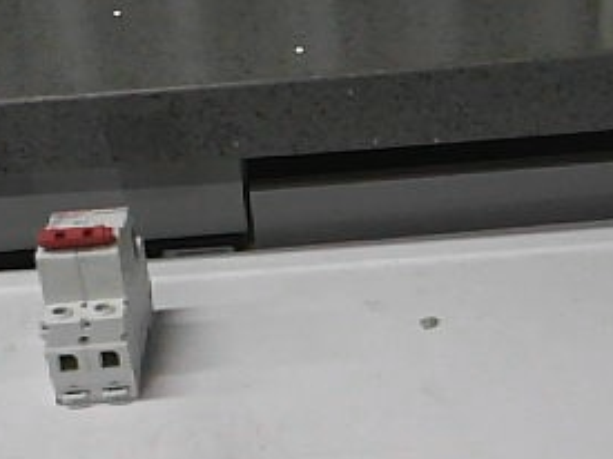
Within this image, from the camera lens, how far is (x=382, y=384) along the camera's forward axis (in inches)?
18.43

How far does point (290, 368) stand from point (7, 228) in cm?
18.6

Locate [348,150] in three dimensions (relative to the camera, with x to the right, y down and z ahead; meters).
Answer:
(0.021, -0.040, 0.555)

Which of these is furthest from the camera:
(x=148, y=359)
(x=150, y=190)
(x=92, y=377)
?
(x=150, y=190)

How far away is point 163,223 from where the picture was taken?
23.04 inches

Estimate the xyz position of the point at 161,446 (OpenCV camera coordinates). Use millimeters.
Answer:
(-59, 88, 439)

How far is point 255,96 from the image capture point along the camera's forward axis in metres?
0.54

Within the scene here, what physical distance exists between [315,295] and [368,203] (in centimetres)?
6.8

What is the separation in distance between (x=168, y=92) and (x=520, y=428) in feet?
0.78

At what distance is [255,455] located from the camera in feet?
1.41

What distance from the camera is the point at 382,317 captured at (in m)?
0.52

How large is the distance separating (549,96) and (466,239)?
88mm

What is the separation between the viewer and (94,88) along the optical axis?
548mm

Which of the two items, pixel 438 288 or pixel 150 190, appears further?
pixel 150 190

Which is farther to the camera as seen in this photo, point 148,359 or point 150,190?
point 150,190

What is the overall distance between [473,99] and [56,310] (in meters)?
0.23

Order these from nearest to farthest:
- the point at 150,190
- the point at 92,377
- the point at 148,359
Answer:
the point at 92,377
the point at 148,359
the point at 150,190

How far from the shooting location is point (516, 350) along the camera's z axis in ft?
1.59

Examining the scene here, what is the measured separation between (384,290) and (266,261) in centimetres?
7.3

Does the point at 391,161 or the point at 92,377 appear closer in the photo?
the point at 92,377

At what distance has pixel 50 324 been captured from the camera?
1.480 feet

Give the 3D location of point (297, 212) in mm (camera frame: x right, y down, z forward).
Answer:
(-5, -9, 588)

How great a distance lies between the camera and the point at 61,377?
0.46 m
